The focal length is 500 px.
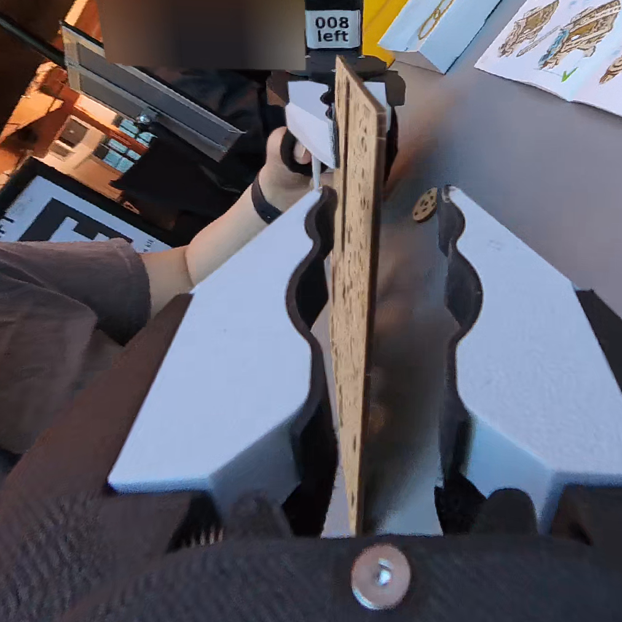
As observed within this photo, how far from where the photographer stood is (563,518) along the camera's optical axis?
0.208 ft

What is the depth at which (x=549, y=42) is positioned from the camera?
0.863 feet

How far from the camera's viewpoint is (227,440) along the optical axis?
0.07 meters

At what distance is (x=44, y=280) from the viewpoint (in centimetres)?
45.8

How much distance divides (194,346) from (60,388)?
34.9 cm

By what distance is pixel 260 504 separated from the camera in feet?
0.22

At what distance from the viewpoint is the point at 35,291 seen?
0.44 metres

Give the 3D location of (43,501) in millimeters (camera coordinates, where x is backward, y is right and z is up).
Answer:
(-71, -31, -22)

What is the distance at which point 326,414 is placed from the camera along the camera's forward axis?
0.273ft

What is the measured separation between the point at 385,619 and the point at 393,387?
0.685ft

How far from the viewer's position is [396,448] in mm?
232

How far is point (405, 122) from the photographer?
0.43 m

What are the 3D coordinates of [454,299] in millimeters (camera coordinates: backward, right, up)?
(-105, 32, 3)

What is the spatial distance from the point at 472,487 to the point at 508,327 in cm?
11.6

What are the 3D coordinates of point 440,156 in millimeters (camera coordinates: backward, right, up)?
(-332, 94, 112)
